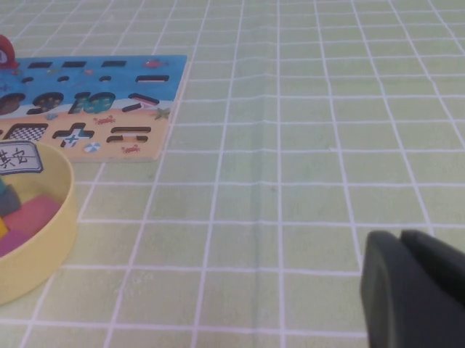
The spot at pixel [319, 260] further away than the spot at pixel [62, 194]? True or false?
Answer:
false
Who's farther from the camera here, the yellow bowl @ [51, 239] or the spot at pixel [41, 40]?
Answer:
the spot at pixel [41, 40]
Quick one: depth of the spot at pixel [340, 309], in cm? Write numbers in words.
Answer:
twenty-four centimetres
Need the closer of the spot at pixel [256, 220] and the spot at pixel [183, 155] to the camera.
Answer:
the spot at pixel [256, 220]
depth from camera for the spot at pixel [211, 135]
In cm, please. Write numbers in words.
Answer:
thirty-seven centimetres
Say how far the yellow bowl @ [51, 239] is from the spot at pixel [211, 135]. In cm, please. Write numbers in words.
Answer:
sixteen centimetres
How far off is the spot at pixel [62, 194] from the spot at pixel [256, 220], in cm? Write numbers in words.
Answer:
fourteen centimetres
